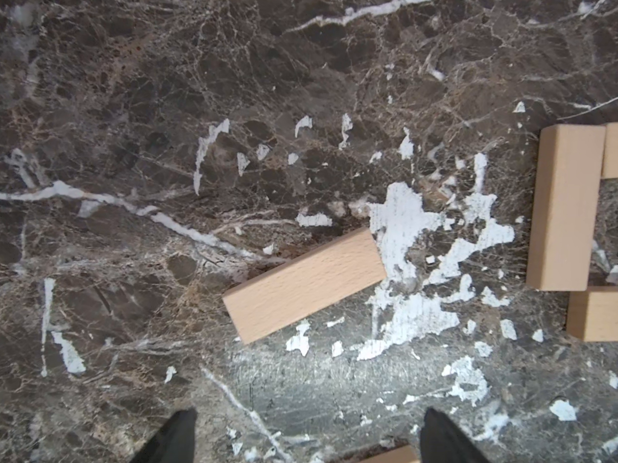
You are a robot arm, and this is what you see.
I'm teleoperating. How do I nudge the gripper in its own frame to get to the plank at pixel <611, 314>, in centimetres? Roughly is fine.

right by 18 centimetres, then down by 4 centimetres, then forward by 10 centimetres

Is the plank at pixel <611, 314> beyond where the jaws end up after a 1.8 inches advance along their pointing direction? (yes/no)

yes

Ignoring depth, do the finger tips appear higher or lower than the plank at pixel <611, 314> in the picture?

lower

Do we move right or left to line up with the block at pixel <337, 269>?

right

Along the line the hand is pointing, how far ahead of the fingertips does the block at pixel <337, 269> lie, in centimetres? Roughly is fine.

10 centimetres

